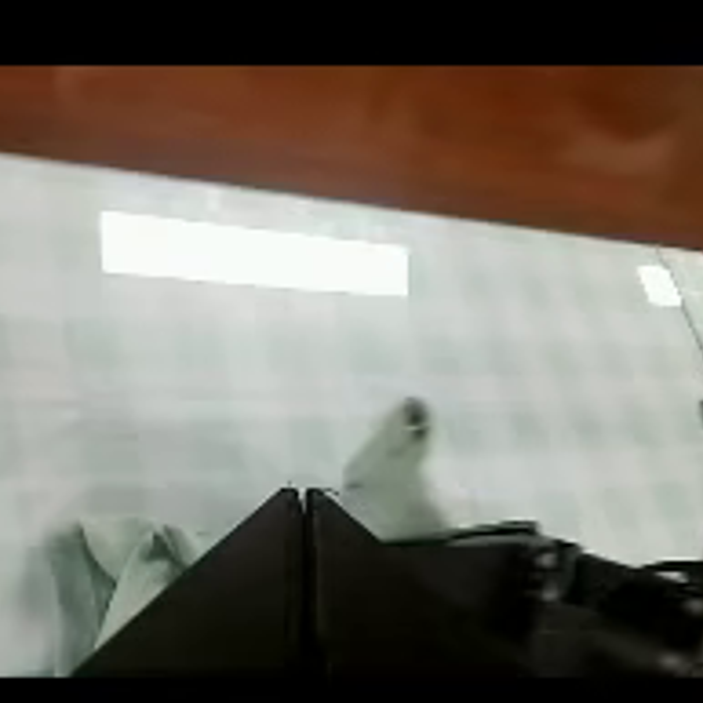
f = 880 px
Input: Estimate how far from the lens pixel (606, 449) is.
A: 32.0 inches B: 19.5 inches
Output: A
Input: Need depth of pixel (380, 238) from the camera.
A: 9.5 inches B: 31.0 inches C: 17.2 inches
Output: B
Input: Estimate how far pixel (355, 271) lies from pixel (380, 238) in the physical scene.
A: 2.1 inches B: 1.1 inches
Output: A
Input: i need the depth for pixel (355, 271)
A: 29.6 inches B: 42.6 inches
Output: A
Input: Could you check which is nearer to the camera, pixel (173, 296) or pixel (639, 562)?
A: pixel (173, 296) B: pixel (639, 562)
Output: A
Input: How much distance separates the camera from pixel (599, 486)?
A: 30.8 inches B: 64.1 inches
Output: A
